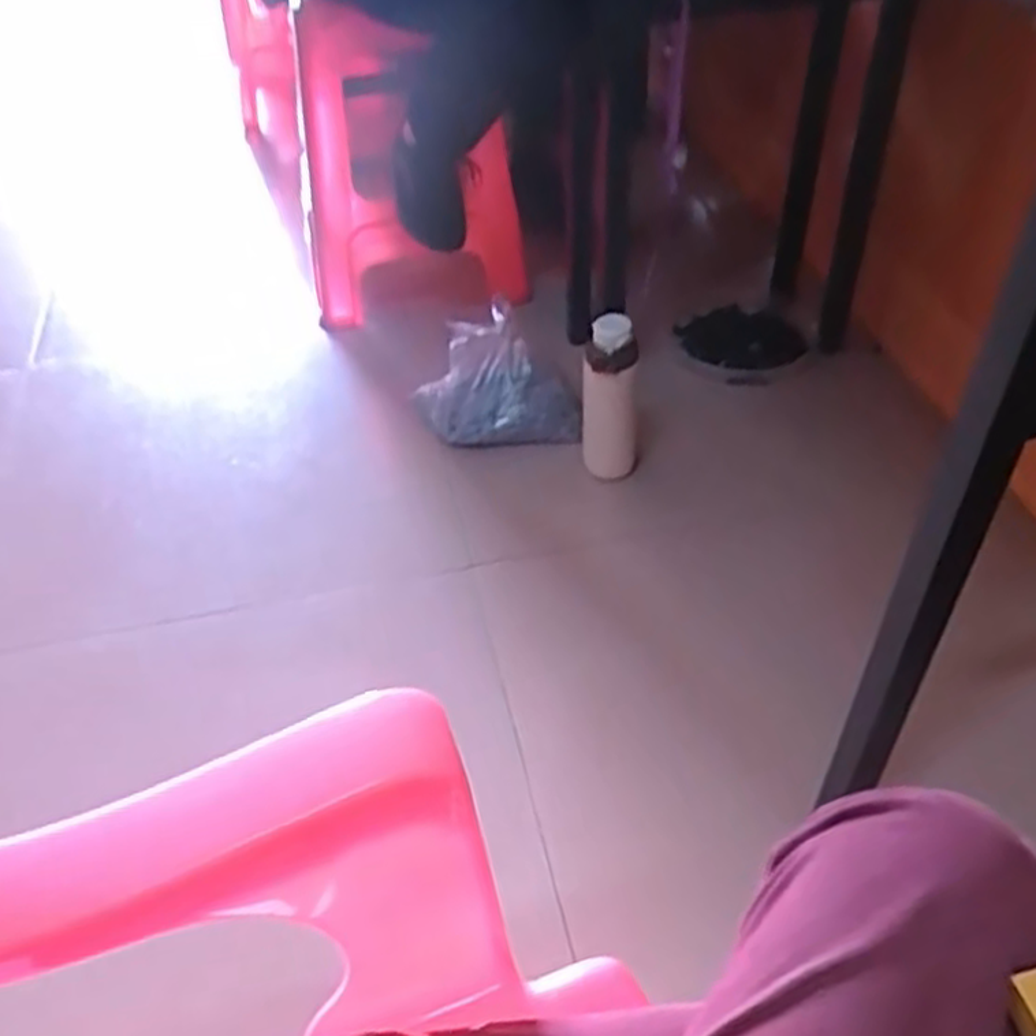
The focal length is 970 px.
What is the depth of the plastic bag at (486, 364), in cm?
130.7
